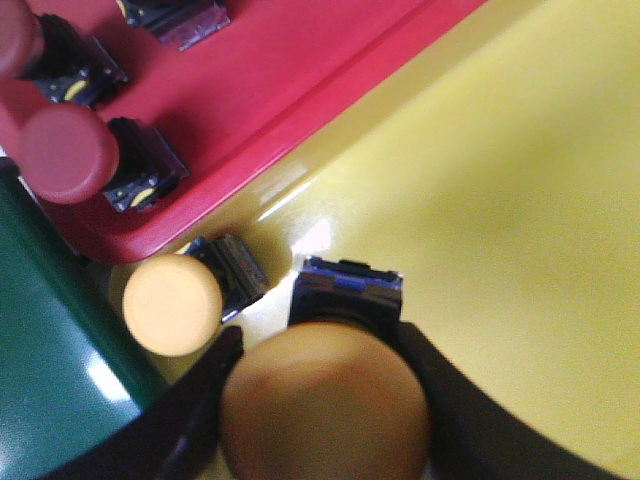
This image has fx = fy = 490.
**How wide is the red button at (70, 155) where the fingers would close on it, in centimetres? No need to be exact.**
4

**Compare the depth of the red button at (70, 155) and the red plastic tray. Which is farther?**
red plastic tray

